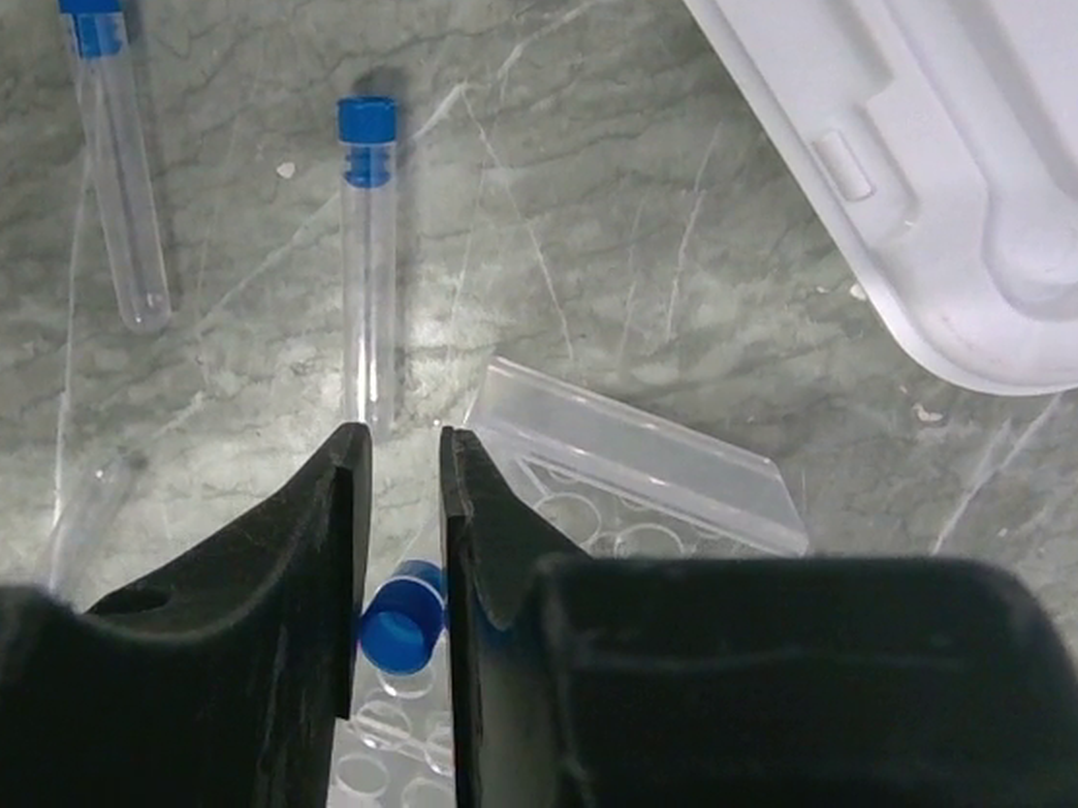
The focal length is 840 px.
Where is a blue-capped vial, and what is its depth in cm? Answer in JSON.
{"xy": [404, 619], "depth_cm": 13.1}
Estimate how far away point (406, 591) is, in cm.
13.5
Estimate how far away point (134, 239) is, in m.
0.20
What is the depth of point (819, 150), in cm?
16.6
